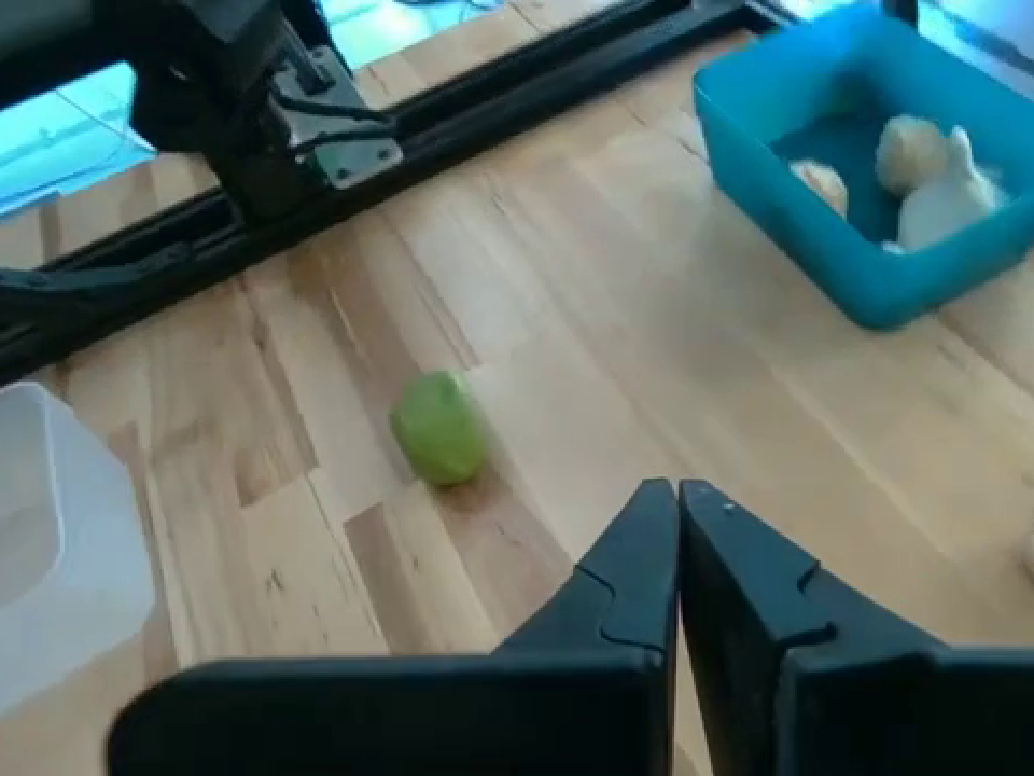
**Question:** Any idea how wide the green fruit at (x=431, y=419) is?
**Answer:** Approximately 3.8 cm.

